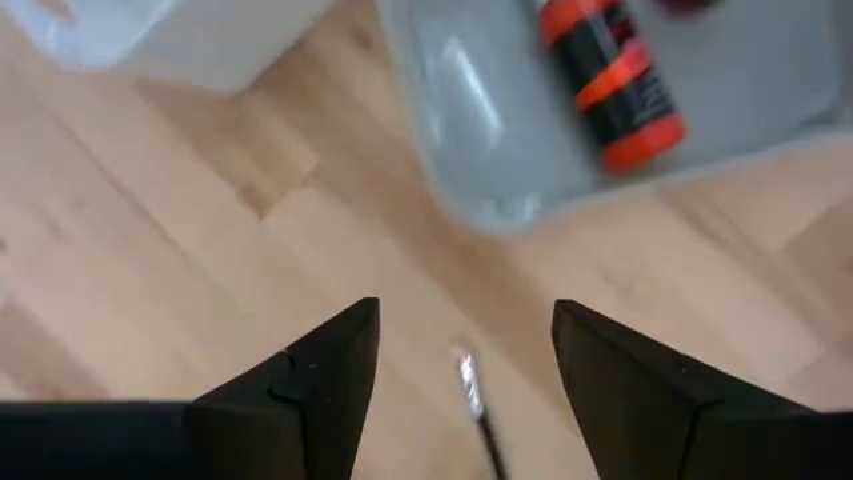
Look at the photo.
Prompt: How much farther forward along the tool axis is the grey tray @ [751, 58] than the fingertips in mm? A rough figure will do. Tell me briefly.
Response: About 119 mm along the axis.

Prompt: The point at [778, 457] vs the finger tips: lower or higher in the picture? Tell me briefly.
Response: The point at [778, 457] is lower in the picture.

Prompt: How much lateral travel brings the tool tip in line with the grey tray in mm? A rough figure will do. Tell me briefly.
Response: Roughly 138 mm to the right.

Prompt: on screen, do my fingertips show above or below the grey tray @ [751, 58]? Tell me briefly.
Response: The fingertips appear below the grey tray @ [751, 58] in the picture.

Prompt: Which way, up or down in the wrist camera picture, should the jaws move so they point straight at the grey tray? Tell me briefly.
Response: Shift up.

